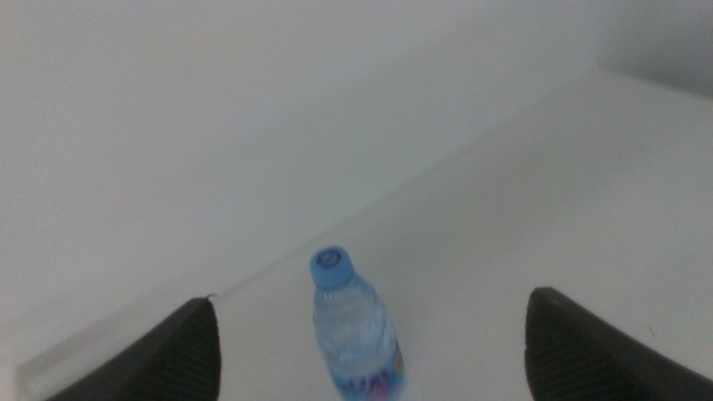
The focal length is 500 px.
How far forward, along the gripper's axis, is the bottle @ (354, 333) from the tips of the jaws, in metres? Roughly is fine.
0.22 m

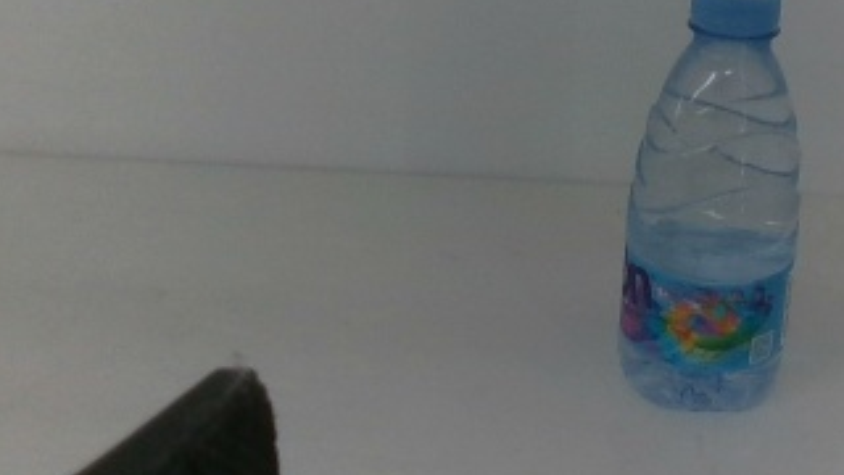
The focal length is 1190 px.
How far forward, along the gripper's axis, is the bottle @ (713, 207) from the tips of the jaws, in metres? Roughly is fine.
0.30 m

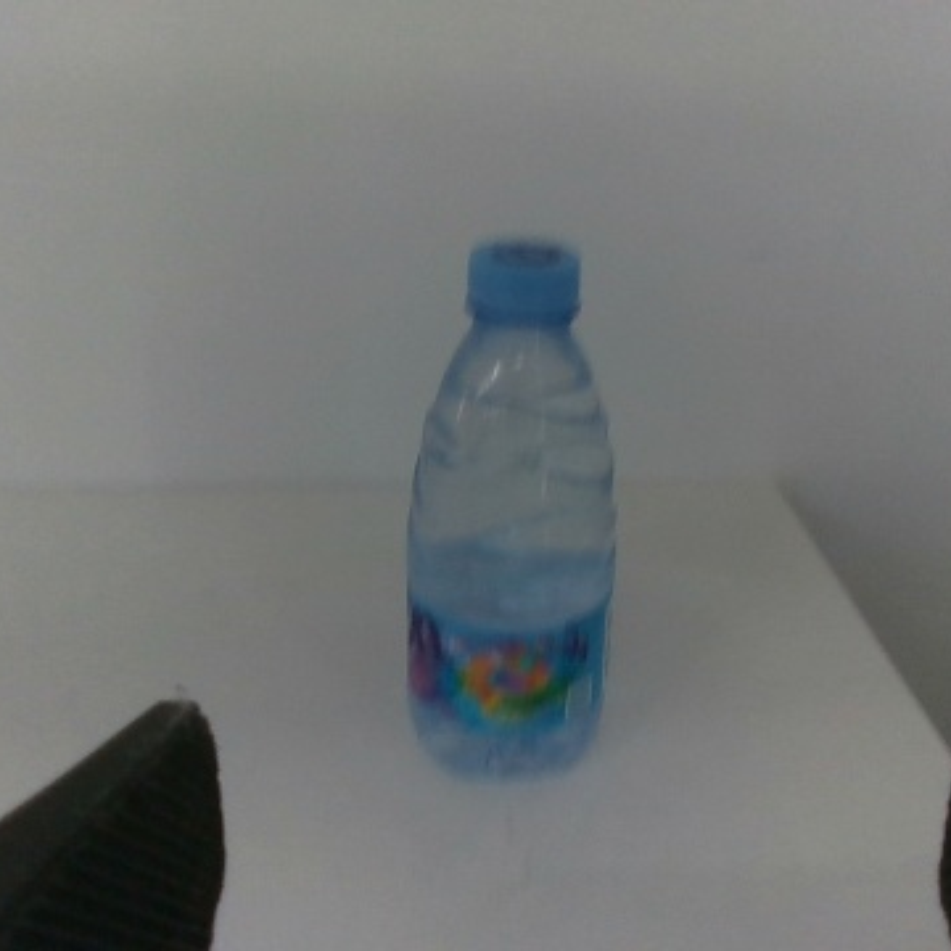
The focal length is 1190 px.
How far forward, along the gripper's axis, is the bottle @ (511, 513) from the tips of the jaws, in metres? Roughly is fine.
0.22 m

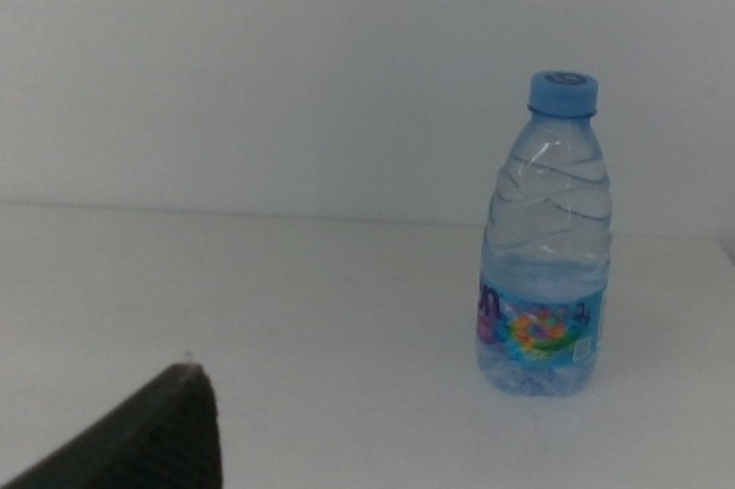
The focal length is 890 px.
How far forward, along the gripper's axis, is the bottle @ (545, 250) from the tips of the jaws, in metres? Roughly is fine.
0.30 m

